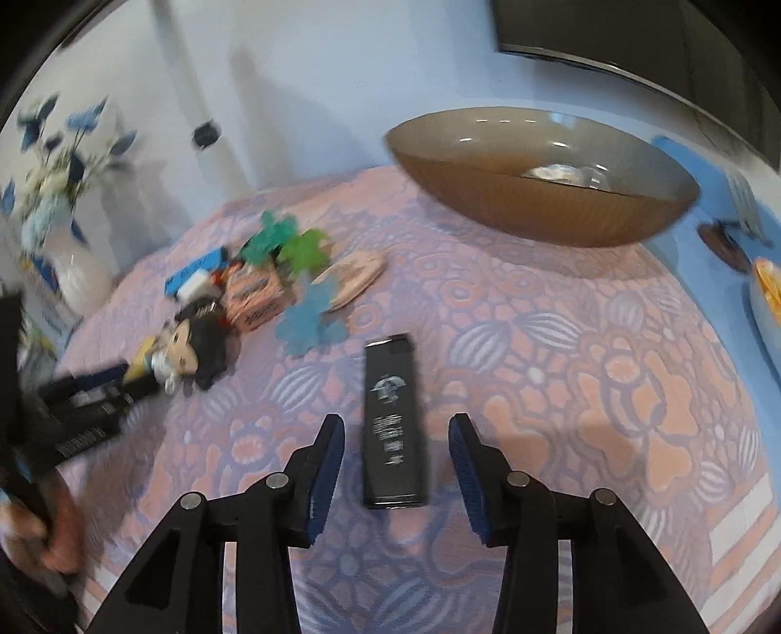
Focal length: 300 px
(1) If the black lighter were spun around to face directly toward the doll, which side of the picture would it be facing, right or left?
A: right
B: left
Solution: B
(2) If a zoomed-in crop is centered on the black lighter and I want it on the doll instead, which way do I slide the crop, right or left?
A: left
B: right
Solution: A
